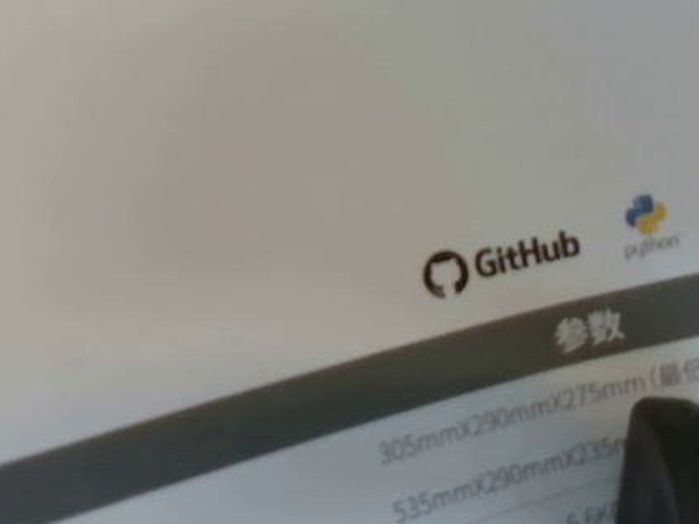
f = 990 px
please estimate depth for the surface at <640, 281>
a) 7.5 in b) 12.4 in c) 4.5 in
c

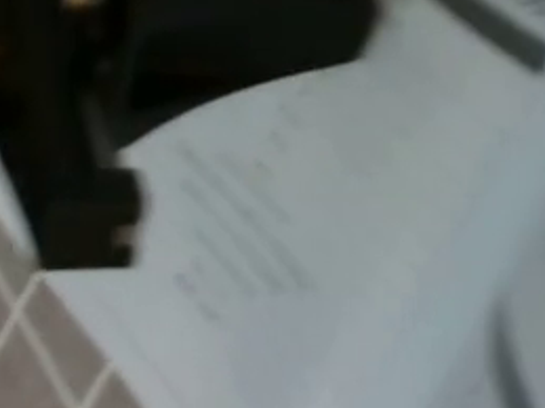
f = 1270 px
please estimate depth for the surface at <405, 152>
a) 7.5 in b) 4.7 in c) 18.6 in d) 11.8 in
d

